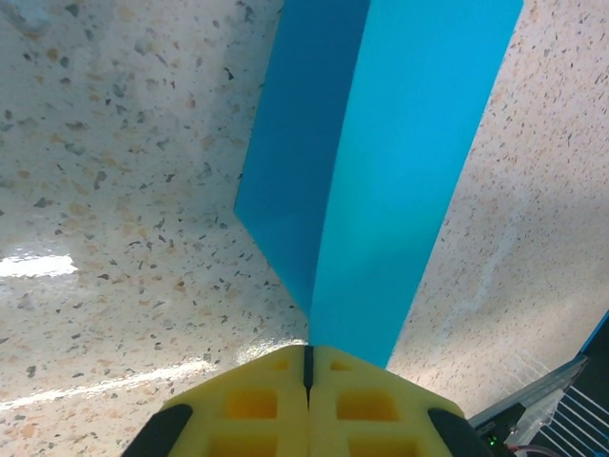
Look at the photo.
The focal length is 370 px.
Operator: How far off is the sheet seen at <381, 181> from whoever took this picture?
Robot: 10 centimetres
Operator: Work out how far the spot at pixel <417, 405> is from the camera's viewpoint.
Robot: 6 centimetres
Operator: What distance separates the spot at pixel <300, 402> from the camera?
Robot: 6 centimetres
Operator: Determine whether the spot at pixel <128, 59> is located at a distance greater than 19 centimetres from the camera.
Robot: no
